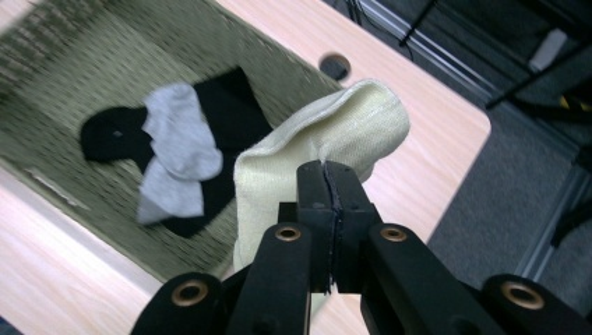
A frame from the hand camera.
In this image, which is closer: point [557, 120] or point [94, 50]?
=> Point [94, 50]
